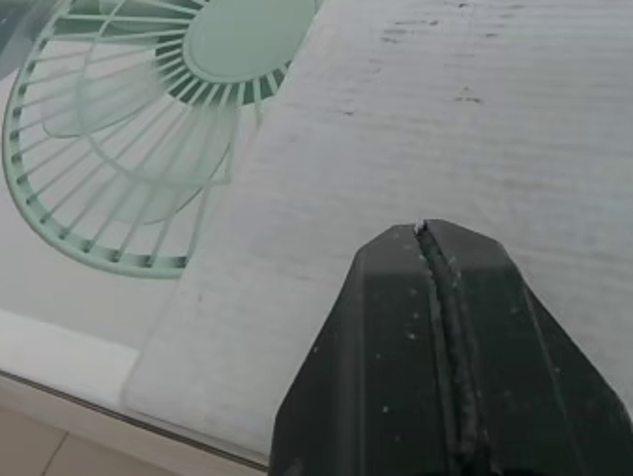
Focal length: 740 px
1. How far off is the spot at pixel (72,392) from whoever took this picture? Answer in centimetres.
11.1 centimetres.
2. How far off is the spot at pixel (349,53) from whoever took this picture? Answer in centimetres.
12.6 centimetres.
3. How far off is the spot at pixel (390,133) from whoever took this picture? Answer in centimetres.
11.4 centimetres.
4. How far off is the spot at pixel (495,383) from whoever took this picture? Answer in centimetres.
6.5 centimetres.
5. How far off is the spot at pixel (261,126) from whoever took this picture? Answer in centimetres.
12.6 centimetres.
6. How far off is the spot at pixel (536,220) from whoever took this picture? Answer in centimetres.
9.7 centimetres.
